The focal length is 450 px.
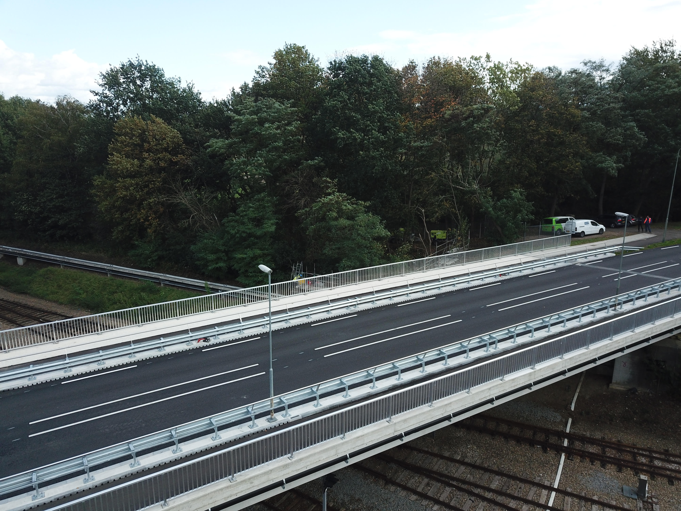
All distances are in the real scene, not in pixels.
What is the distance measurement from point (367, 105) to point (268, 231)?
10.9 meters

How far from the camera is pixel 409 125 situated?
31.8 m

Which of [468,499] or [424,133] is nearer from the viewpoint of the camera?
[468,499]

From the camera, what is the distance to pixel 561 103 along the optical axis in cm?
3638

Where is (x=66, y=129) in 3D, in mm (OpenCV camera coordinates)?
(-27327, -12607, 44969)

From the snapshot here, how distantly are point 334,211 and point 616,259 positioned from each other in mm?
19615

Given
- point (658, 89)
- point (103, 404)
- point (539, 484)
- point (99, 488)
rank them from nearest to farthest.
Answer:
point (99, 488), point (103, 404), point (539, 484), point (658, 89)

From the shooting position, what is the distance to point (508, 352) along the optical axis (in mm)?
15906

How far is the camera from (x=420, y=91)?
112 feet

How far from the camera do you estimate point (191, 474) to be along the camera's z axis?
9.34 m

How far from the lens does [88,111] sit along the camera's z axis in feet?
142

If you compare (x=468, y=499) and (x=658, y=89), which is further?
(x=658, y=89)

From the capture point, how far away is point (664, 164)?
4106cm

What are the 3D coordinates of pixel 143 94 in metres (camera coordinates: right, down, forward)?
(-16.47, -13.43, 37.69)

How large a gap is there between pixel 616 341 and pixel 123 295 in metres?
29.2

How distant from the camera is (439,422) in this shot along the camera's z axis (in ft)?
41.9

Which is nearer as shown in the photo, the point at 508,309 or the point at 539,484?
the point at 539,484

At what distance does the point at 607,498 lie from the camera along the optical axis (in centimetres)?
1520

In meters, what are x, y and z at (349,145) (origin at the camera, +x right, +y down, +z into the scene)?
(0.61, -7.49, 30.80)

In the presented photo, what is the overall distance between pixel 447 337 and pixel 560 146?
26092 mm

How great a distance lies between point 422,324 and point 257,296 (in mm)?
7824

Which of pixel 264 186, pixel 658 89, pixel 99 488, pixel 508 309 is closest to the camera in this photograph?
pixel 99 488

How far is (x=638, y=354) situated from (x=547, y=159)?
20099 mm
